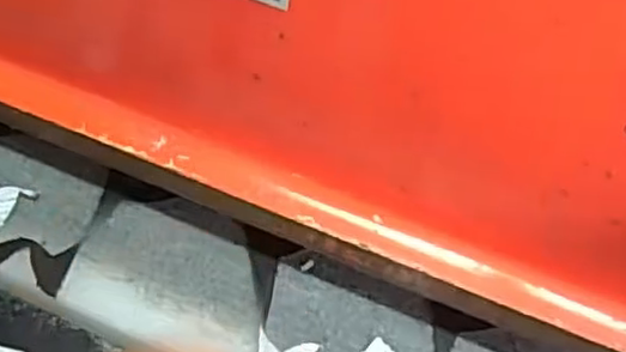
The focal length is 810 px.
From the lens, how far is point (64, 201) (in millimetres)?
501

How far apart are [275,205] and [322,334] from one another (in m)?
0.083

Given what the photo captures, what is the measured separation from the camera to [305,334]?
47.9 cm

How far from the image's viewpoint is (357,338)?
0.483m

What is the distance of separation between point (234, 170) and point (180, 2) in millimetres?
173

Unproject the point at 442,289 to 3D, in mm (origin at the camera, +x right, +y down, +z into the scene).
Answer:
(70, 63, 459)

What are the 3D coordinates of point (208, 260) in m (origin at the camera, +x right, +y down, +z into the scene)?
(-0.065, 0.052, 0.497)

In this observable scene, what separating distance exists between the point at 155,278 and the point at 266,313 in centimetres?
7.1

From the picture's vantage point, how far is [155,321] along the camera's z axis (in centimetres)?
46.7

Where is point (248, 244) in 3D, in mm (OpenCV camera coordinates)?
(-41, 43, 504)

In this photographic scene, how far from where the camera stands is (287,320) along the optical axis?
48.1 centimetres

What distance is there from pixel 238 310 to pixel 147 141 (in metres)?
0.114

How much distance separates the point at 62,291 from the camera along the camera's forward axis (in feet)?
1.537

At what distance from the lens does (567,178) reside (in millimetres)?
399

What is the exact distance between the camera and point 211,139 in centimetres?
48.2

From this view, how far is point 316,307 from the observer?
1.611 ft
